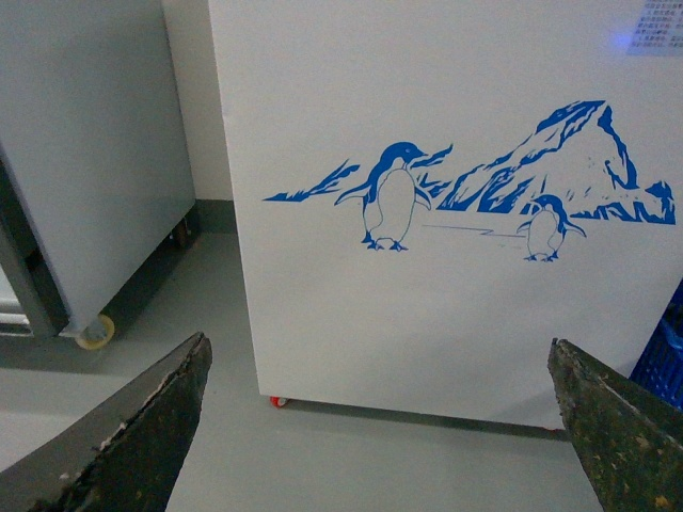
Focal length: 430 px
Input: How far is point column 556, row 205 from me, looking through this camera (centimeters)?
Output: Roughly 42.4cm from the viewpoint.
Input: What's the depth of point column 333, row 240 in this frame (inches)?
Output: 19.0in from the camera.
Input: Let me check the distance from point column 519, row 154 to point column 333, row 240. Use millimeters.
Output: roughly 210mm
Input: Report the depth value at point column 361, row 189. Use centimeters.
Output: It's about 44.4cm away.
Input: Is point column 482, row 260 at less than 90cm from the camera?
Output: yes
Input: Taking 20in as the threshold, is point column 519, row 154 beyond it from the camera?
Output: no
